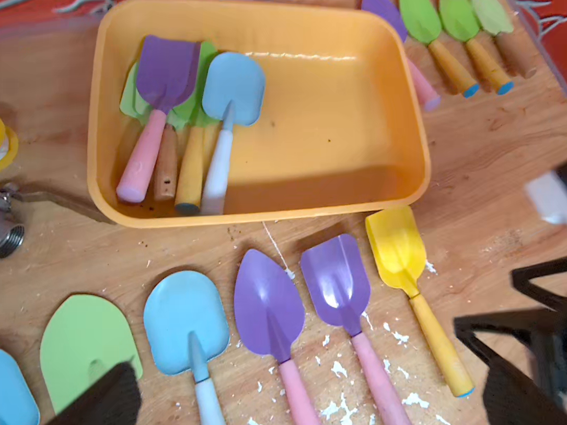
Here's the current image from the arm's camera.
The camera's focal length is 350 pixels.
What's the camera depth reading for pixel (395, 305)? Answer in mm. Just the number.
416

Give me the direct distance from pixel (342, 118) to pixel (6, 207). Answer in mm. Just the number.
382

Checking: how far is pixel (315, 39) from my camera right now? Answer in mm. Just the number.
453

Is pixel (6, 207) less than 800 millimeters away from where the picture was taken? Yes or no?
Yes.

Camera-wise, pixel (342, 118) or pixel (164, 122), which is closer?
pixel (164, 122)

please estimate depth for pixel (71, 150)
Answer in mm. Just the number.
406

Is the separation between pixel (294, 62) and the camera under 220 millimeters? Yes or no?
No.

